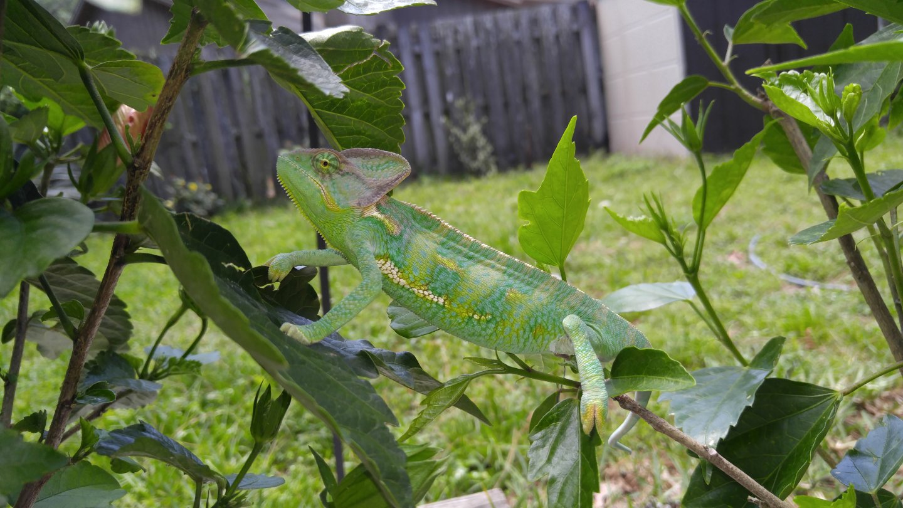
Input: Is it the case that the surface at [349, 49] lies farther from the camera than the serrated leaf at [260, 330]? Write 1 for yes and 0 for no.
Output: 1
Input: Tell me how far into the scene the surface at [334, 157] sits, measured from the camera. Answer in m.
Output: About 0.427 metres
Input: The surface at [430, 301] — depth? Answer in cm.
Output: About 43.6 centimetres
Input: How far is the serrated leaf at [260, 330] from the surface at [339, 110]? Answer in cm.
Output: About 12.1 centimetres
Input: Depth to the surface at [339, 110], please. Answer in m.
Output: About 0.400 metres
